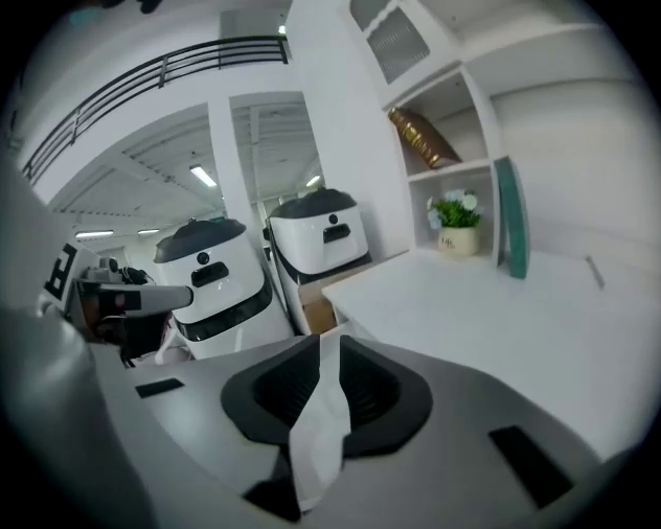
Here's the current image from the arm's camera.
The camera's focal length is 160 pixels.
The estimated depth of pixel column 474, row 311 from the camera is 8.3 inches.
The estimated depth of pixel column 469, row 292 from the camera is 10.1 inches.
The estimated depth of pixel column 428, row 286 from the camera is 12.5 inches.
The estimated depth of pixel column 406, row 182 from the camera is 17.9 inches.
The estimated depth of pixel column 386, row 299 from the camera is 12.6 inches.
